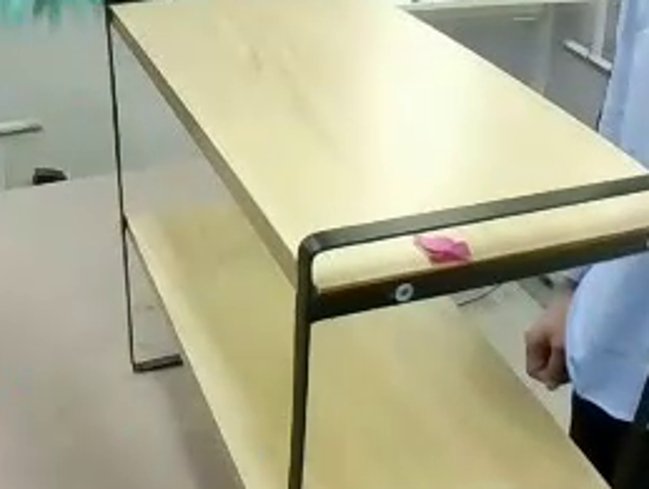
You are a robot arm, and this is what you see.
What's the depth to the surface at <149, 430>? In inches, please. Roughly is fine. 29 inches
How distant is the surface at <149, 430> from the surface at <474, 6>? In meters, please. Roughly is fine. 1.45 meters
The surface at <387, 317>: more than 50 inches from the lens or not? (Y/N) N
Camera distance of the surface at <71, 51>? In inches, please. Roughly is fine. 94 inches
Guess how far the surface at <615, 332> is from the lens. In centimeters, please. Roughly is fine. 79 centimeters
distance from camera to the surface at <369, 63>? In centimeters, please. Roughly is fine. 54 centimeters
